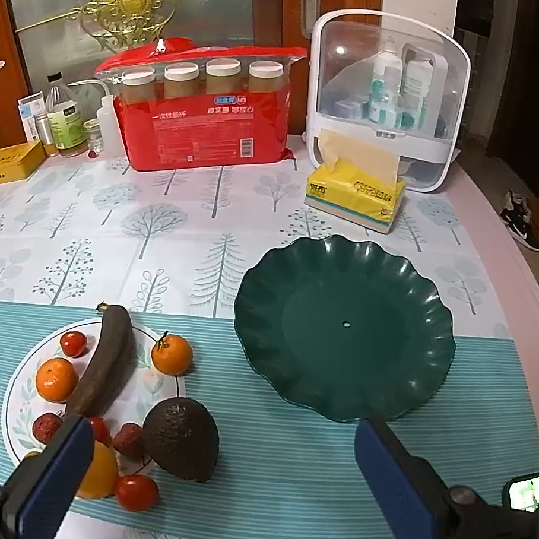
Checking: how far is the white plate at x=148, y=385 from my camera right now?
345 mm
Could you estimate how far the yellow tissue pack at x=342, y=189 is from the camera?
461 mm
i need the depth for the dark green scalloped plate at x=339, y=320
373 mm
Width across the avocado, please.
59 mm
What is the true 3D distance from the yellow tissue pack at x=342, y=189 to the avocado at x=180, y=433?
385 mm
